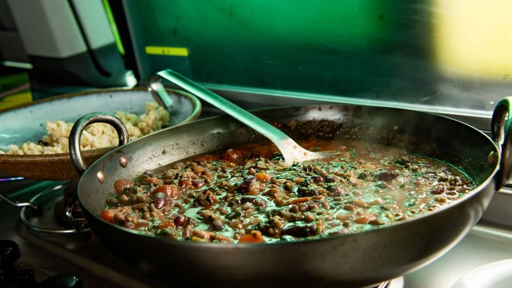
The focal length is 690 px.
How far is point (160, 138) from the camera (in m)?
0.726
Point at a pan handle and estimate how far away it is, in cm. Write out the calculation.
Pixel: (80, 128)
Edge pixels: (70, 153), (115, 116)
Size in the image = √((115 - 70)² + (153 - 116)²) = 58 px
True size ≈ 5.3 cm
Distance from the camera = focal length × true size / size in the image = 690 × 5.3 / 58 = 63.1 cm
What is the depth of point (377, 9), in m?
0.758
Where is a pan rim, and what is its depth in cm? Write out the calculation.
Pixel: (314, 239)
Edge pixels: (84, 207), (496, 168)
Size in the image = √((496 - 84)² + (207 - 168)²) = 414 px
True size ≈ 31.2 cm
Distance from the camera = focal length × true size / size in the image = 690 × 31.2 / 414 = 52.0 cm
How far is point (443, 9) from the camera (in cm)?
71.4
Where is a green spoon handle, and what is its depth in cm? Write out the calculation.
Pixel: (224, 106)
Edge pixels: (162, 70), (287, 139)
Size in the image = √((287 - 162)² + (139 - 70)²) = 143 px
True size ≈ 15.3 cm
Distance from the camera = focal length × true size / size in the image = 690 × 15.3 / 143 = 73.8 cm
